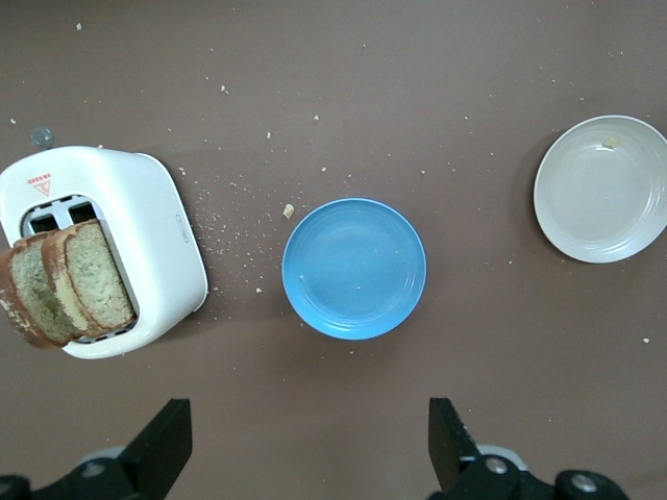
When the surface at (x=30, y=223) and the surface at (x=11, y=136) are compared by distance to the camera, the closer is the surface at (x=30, y=223).
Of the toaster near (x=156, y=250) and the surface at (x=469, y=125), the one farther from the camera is the surface at (x=469, y=125).
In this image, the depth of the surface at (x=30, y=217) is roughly 40.4 centimetres.
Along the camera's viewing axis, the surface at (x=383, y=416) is 61.4 centimetres out.
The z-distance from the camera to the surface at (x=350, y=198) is 56.2 centimetres.
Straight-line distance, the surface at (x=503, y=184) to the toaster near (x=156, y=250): 45.6 centimetres.
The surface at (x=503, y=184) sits 56.1 centimetres from the camera.
